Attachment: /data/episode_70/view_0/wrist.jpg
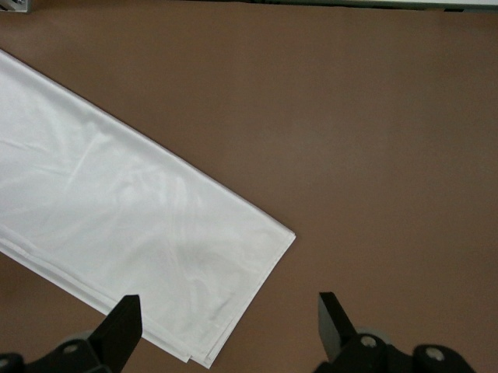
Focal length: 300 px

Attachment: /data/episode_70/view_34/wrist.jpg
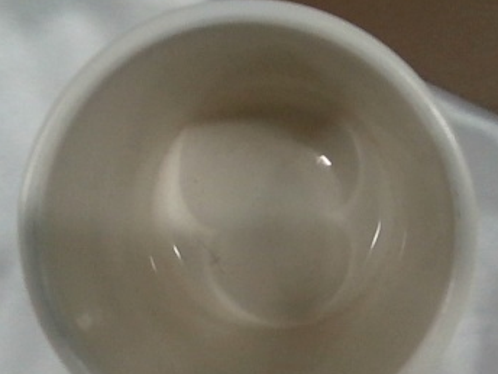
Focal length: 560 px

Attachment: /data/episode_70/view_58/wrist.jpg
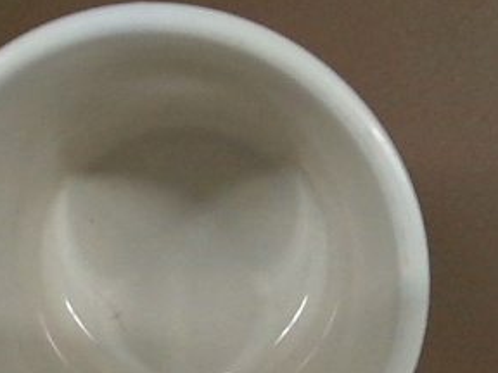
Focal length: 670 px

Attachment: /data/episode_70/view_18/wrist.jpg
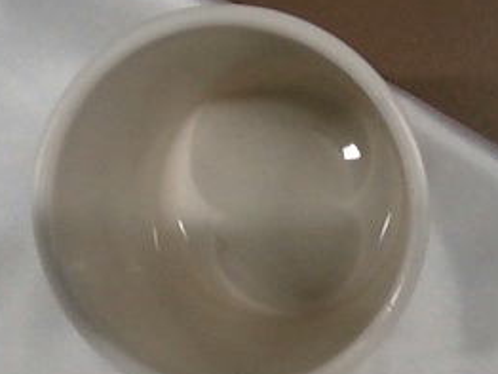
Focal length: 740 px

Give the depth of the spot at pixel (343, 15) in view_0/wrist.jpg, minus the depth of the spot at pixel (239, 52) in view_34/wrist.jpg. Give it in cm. 46.0 centimetres
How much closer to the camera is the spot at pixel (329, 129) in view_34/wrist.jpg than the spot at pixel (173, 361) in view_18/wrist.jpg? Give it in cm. 4.1 centimetres
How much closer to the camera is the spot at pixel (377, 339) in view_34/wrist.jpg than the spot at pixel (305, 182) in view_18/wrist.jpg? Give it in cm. 10.8 centimetres
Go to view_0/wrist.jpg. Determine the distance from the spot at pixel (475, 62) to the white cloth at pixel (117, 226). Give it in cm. 79.7 centimetres
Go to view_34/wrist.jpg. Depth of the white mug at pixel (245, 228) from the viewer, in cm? 17.9 centimetres
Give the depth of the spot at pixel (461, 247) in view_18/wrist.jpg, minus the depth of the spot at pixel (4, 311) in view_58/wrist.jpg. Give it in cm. 9.1 centimetres
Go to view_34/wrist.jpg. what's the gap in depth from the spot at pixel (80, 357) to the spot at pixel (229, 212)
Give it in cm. 5.4 centimetres
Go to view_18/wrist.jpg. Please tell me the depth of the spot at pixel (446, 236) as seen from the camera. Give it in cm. 24.3 centimetres
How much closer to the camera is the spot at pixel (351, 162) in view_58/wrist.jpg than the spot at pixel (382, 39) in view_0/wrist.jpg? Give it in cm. 46.6 centimetres
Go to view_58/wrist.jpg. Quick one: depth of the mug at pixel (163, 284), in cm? 17.9 centimetres
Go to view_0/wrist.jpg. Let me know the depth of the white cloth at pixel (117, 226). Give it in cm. 61.4 centimetres
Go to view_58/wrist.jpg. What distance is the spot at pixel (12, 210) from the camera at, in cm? 15.6 centimetres
